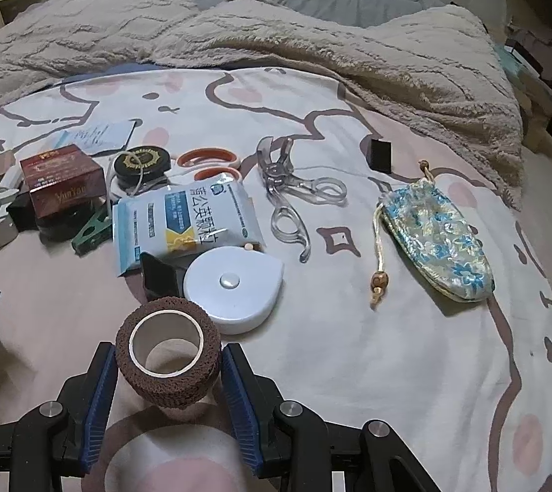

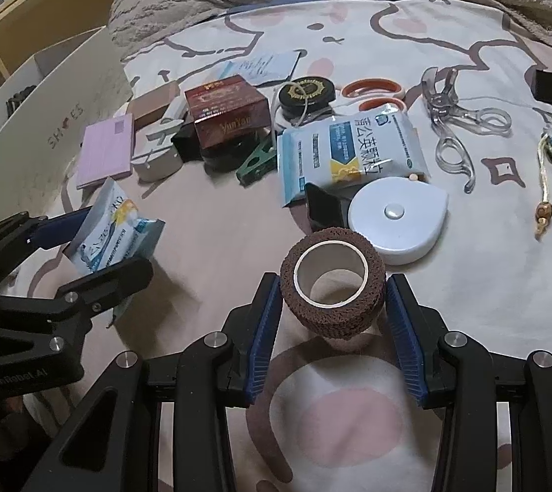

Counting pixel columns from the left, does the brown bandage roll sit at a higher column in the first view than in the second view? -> No
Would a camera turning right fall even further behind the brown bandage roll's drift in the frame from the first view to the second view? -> No
